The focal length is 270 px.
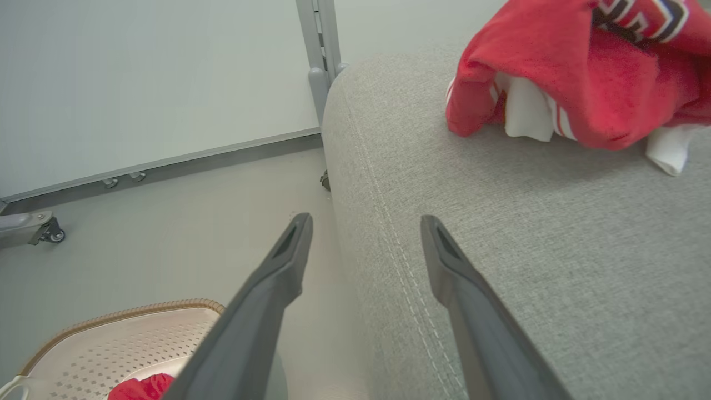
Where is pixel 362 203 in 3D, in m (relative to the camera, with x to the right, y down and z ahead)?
(0.007, 0.003, 0.242)

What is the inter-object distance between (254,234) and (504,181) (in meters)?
0.56

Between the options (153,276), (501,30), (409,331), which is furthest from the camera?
(153,276)

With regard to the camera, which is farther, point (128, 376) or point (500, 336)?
point (128, 376)

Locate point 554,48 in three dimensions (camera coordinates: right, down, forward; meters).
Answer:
(0.093, -0.070, 0.122)

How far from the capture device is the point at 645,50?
0.14 metres

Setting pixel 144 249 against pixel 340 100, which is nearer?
pixel 340 100

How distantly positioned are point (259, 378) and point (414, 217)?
0.15 metres

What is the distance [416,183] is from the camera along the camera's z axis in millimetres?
212

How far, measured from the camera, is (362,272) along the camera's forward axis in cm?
22.1

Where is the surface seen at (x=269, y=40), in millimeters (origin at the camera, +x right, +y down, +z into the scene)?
(-190, -357, 604)

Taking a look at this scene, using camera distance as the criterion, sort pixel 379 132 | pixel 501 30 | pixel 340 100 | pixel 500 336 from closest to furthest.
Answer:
pixel 500 336
pixel 501 30
pixel 379 132
pixel 340 100

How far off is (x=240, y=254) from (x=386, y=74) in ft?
1.57

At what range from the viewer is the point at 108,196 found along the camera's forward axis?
790 mm

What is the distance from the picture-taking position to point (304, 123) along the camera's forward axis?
0.76 m

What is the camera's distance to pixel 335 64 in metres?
0.67

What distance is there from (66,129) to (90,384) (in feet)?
1.97

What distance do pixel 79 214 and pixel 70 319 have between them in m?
0.36

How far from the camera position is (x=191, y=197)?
74.3 cm

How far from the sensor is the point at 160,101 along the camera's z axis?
0.64m

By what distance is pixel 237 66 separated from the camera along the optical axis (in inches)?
24.71

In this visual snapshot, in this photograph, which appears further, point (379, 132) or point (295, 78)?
point (295, 78)

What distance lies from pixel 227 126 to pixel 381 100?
567mm
